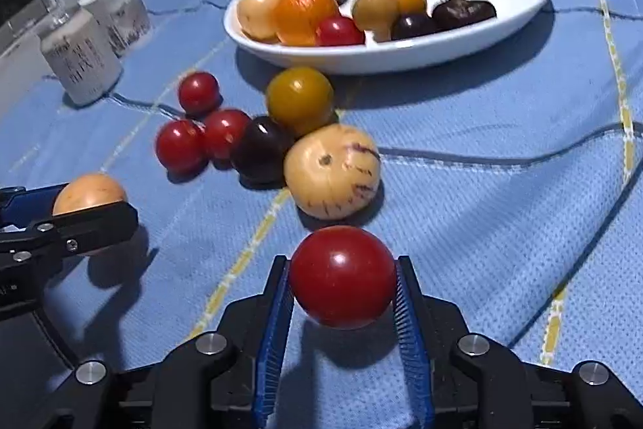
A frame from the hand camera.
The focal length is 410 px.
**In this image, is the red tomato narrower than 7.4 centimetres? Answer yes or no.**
yes

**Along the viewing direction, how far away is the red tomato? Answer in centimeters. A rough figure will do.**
~10 centimetres

